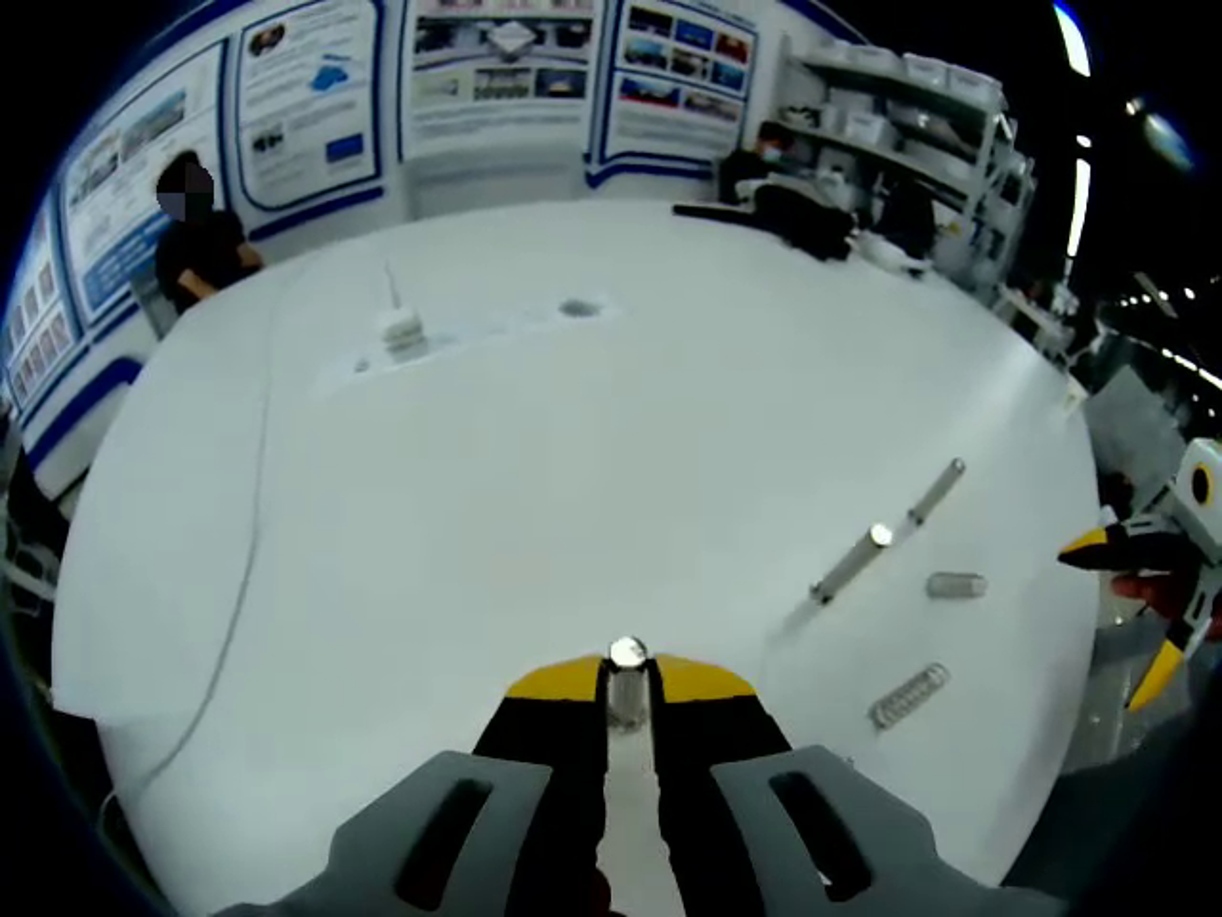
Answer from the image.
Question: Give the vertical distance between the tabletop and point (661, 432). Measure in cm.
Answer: Its height is 0.0 centimeters.

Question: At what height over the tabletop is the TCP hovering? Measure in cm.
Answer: I'd estimate 5.5 centimeters.

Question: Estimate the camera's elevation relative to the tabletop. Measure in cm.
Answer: The camera is at 17.9 centimeters.

